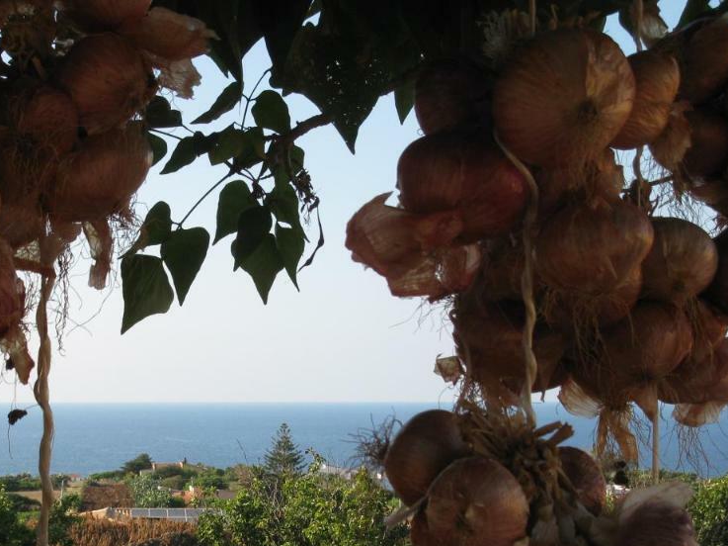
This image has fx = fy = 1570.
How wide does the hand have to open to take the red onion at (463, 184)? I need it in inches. 3.1 inches
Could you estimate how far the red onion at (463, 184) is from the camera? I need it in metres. 0.924 metres
